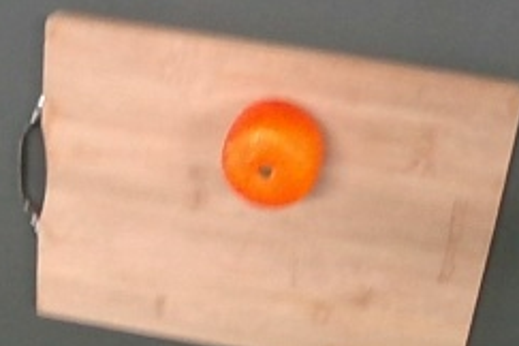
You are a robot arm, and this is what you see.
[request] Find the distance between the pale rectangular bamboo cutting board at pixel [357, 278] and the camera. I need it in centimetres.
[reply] 60.9 centimetres
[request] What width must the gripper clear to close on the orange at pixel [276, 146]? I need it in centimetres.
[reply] 6.2 centimetres
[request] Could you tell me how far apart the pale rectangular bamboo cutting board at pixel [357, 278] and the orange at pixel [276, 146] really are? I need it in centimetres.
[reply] 14.3 centimetres
